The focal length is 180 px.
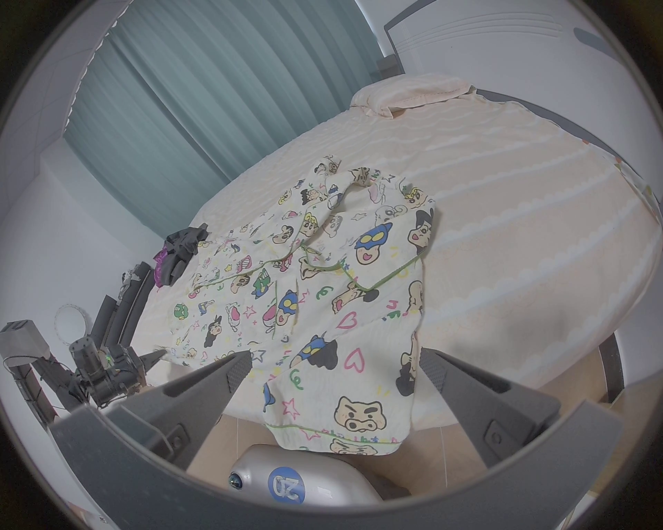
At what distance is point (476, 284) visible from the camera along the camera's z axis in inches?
5.63

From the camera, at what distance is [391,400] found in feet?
0.425

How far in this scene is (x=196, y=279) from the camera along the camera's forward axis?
0.456 metres

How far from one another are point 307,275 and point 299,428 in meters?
0.187

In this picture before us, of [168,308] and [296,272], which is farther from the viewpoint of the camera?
[168,308]

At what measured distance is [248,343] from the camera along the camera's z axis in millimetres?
229

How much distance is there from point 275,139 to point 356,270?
164.5 cm

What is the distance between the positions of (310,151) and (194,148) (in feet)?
4.846

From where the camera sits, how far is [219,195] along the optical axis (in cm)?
117.3

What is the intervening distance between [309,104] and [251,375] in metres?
1.702

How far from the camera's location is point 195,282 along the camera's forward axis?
44.9cm

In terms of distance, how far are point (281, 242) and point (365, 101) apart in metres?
0.838

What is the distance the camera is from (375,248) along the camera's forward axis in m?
0.195

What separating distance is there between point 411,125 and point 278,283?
0.530 metres

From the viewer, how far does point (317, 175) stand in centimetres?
33.9

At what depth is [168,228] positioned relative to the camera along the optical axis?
1.836 meters

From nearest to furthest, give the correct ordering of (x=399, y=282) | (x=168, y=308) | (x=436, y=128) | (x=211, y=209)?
(x=399, y=282), (x=436, y=128), (x=168, y=308), (x=211, y=209)

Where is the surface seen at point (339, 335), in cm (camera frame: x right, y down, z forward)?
(0.8, 6.9, 17.0)

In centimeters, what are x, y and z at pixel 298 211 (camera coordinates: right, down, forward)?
(-7.3, -11.9, 38.1)

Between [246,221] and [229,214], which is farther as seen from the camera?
[229,214]

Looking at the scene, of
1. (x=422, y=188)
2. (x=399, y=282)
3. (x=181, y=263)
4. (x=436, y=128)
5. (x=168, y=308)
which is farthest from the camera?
(x=181, y=263)

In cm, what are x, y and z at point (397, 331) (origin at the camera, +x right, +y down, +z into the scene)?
(6.0, 6.0, 15.3)

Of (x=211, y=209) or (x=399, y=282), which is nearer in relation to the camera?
(x=399, y=282)
